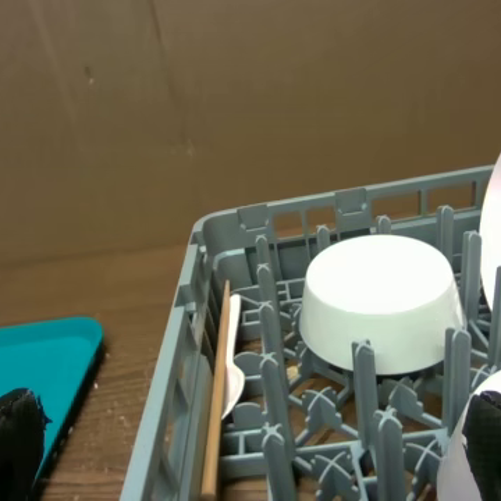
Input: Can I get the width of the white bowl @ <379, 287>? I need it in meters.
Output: Roughly 0.102 meters.
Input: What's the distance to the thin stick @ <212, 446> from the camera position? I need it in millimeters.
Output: Roughly 266 millimeters.
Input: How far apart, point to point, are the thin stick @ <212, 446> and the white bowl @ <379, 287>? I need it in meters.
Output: Best guess: 0.142 meters.
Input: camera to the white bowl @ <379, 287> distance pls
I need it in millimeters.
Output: Its depth is about 292 millimeters.
